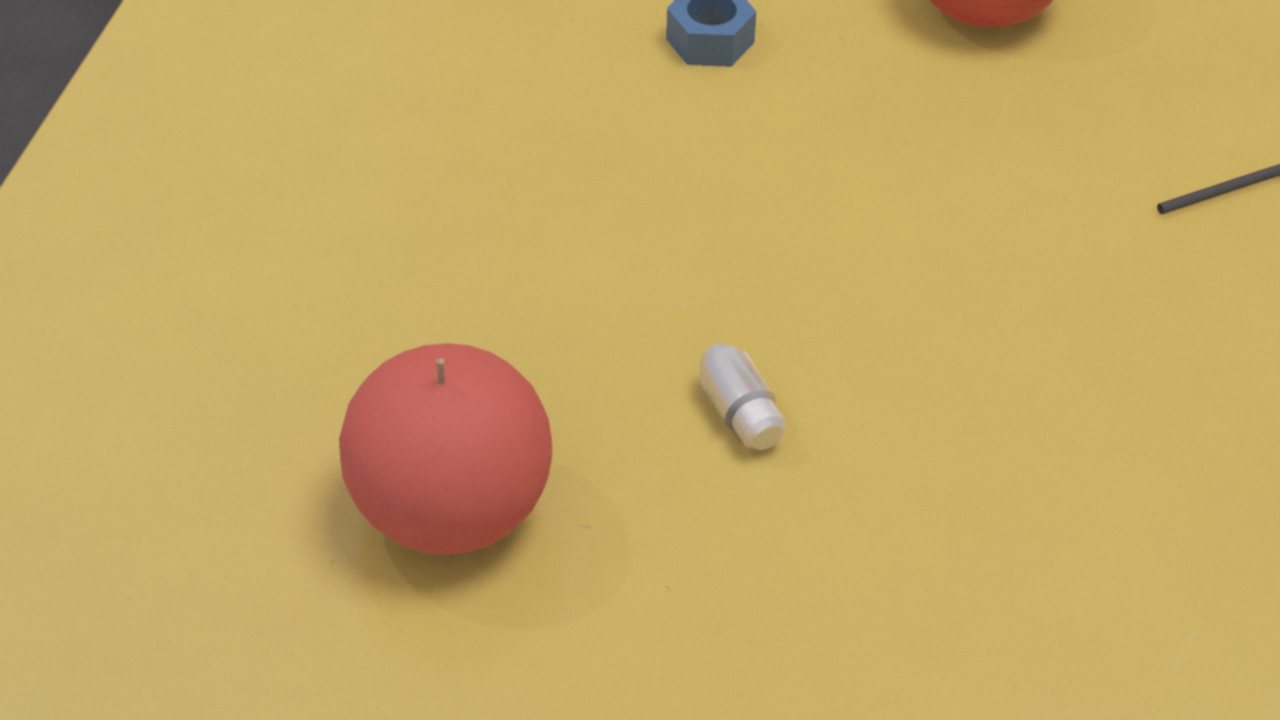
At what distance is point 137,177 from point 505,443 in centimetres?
24.3

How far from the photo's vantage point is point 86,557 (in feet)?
2.544

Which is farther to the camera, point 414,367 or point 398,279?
point 398,279

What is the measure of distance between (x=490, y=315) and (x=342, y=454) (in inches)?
4.64

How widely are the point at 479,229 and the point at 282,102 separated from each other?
0.360ft

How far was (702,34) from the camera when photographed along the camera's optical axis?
94.0 centimetres

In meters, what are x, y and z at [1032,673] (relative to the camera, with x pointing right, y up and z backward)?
(0.127, -0.102, -0.750)

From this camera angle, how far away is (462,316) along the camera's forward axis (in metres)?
0.854

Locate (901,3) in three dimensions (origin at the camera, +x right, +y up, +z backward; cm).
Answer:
(11.1, 15.1, -98.2)

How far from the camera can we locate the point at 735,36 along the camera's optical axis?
3.090 feet

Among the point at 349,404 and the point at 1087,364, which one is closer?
the point at 349,404

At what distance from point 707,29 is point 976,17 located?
11.1 centimetres

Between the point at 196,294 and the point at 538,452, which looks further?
the point at 196,294

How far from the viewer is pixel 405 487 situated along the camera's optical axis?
73.6 cm

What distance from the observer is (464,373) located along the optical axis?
748 millimetres

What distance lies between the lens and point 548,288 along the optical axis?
86.4cm

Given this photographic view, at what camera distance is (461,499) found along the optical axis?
737 millimetres
